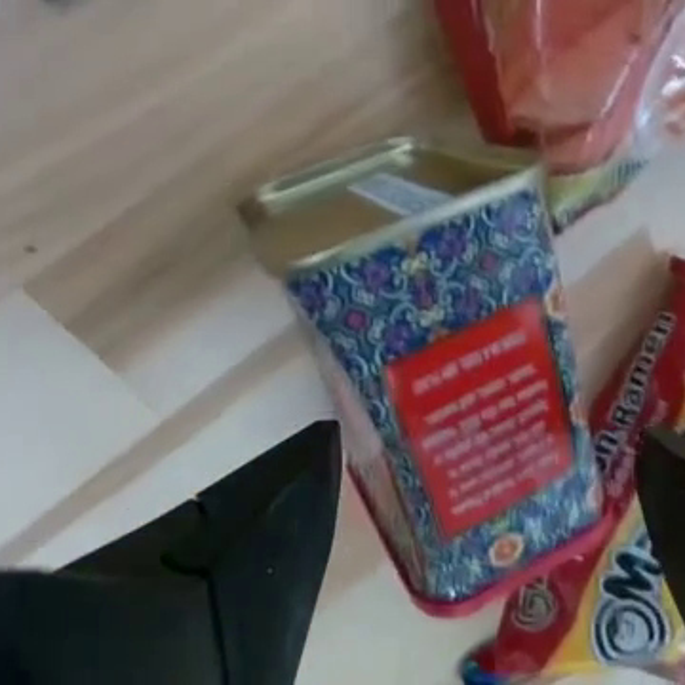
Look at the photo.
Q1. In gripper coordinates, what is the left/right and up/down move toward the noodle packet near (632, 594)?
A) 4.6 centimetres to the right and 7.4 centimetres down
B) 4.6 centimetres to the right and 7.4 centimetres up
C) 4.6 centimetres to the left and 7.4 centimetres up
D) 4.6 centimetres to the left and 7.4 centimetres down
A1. A) 4.6 centimetres to the right and 7.4 centimetres down

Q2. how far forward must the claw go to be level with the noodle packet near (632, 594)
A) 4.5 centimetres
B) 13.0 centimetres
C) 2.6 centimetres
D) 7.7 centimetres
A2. A) 4.5 centimetres

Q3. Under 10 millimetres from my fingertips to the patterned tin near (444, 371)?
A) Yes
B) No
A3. B) No

